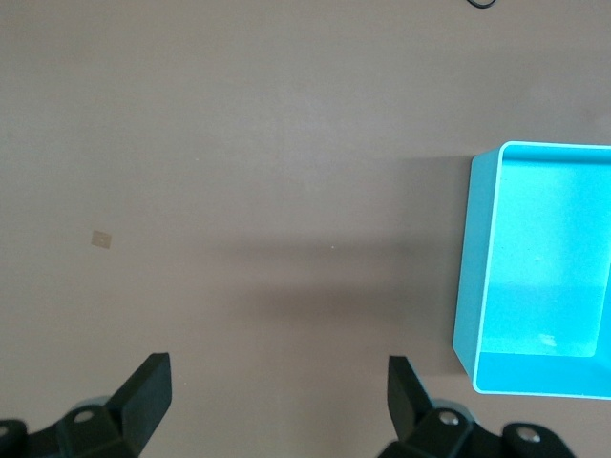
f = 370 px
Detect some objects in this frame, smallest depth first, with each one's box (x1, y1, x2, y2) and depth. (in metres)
- small brown square: [92, 231, 112, 249], 0.560 m
- blue plastic bin: [453, 141, 611, 399], 0.560 m

